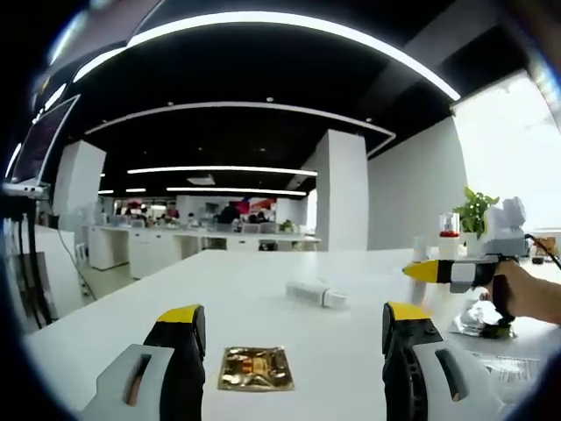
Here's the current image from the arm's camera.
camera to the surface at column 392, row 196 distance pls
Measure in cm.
About 316.1 centimeters
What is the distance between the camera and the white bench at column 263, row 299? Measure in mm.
About 330 millimeters
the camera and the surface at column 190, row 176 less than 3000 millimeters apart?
Nope
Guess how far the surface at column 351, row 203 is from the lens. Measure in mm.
About 2835 millimeters
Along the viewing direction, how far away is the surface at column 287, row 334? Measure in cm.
About 20.7 centimeters
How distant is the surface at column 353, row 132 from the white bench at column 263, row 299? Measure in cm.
About 341.8 centimeters
